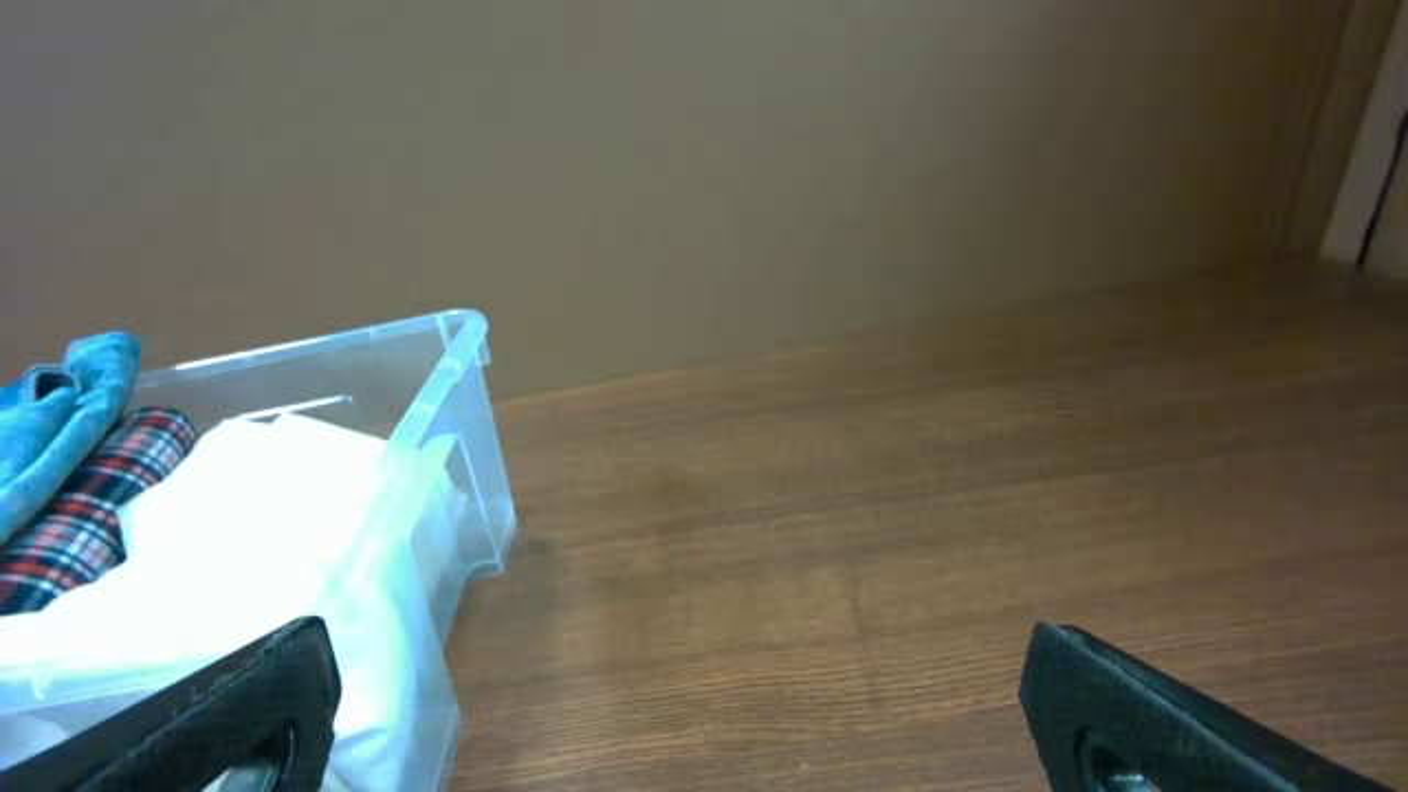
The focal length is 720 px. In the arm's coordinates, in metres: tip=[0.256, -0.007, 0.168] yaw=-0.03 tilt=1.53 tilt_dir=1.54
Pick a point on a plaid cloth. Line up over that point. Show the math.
Plaid cloth: at (91, 518)
Spot straight below the gripper: below the picture
Offset right in the picture ~ -0.301 m
Offset up in the picture ~ 0.199 m
Picture right, in the arm's axes = (cos(yaw), sin(yaw)) = (cos(-0.03), sin(-0.03)) = (1.000, -0.030)
Picture up, in the arm's axes = (-sin(yaw), cos(yaw)) = (0.030, 1.000)
Move = offset right * picture right + offset up * picture up = -0.301 * (1.000, -0.030) + 0.199 * (0.030, 1.000) = (-0.295, 0.208) m
Target = tip + move = (0.256, -0.007) + (-0.295, 0.208) = (-0.039, 0.201) m
Distance to move = sqrt((-0.295)**2 + 0.208**2) = 0.361 m
Already lined up (within 0.02 m)? 0.361 >= 0.02, so no
